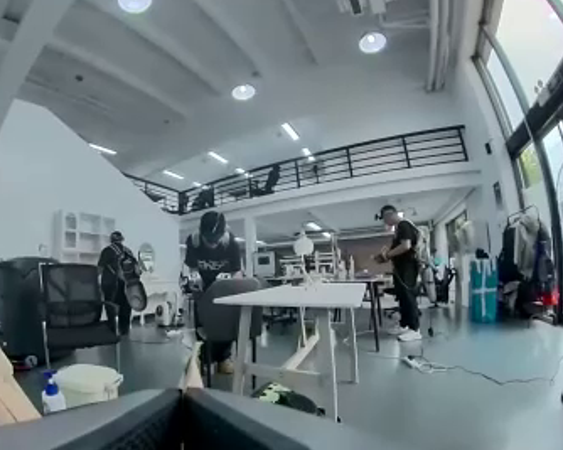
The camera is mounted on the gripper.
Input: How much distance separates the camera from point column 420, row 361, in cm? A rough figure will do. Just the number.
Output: 208
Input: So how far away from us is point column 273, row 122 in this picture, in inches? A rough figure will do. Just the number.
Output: 257
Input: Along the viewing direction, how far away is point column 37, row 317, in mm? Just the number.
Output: 1441
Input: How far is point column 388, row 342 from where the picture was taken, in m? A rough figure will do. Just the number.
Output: 2.78
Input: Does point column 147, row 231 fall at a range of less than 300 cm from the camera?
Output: No
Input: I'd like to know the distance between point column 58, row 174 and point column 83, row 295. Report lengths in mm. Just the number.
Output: 2425
